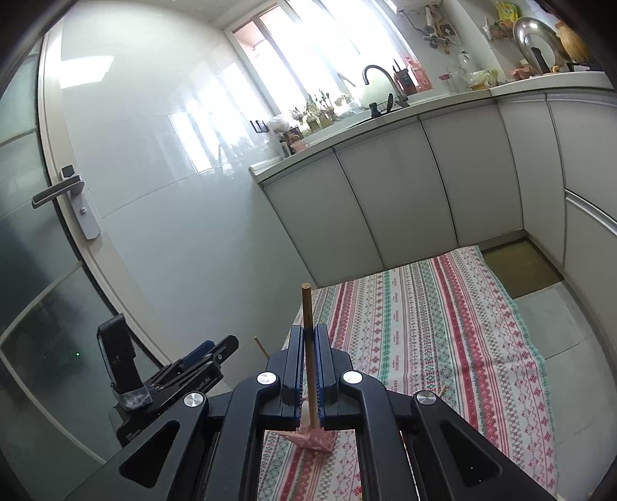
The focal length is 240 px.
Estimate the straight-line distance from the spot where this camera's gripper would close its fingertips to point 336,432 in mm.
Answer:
350

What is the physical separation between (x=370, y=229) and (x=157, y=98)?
113.0cm

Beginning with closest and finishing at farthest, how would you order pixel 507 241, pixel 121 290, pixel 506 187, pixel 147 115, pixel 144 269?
pixel 121 290
pixel 144 269
pixel 147 115
pixel 506 187
pixel 507 241

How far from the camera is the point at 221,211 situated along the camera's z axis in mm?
849

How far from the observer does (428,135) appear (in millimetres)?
790

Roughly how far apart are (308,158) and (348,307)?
699 mm

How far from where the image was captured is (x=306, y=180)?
3.455 feet

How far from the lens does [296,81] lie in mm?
1338

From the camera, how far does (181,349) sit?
1.472ft

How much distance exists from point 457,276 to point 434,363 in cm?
27.4

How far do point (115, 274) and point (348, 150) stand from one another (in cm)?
95.5

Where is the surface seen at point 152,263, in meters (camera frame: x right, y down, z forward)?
(-0.437, -0.021, 0.555)

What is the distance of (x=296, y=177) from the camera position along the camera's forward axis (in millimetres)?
1059

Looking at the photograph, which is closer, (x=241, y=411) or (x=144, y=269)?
(x=241, y=411)

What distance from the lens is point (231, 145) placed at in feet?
3.219

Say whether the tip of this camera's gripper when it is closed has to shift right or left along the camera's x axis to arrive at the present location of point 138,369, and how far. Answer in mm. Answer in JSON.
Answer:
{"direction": "left", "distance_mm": 347}

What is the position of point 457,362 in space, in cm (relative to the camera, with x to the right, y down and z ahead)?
(27.5, 17.2, 35.7)

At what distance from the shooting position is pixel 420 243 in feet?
3.497

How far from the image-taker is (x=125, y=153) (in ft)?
1.625

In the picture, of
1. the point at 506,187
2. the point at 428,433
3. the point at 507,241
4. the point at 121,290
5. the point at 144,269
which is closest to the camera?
the point at 428,433

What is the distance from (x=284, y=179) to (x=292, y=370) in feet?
3.637

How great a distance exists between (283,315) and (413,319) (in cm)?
63.5

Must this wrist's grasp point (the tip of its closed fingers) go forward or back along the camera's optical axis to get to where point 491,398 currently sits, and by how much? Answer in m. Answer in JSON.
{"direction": "forward", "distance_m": 0.134}

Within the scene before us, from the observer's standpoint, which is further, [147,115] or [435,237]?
[435,237]

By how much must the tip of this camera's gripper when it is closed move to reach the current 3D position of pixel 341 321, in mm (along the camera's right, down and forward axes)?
(87, 105, 514)

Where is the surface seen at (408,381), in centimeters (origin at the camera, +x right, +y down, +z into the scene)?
(18.6, 20.8, 38.6)

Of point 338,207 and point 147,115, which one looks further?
point 338,207
